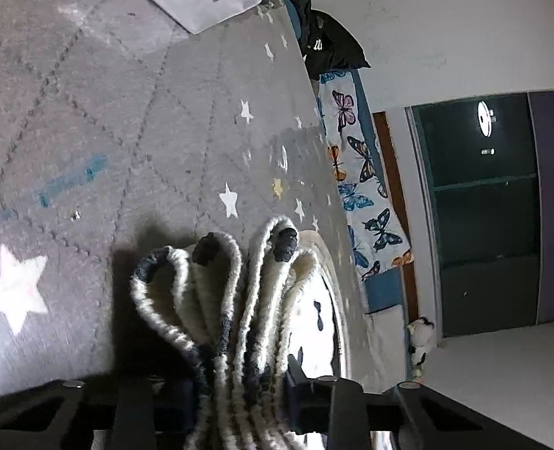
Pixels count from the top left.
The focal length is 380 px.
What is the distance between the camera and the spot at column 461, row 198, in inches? About 107.7 in.
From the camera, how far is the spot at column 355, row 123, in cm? About 189.4 cm.
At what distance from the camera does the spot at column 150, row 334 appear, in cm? About 14.0 cm.
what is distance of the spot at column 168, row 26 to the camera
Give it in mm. About 201 mm.
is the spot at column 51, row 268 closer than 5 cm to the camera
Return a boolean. False
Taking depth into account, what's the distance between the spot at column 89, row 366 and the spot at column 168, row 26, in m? About 0.193 m.
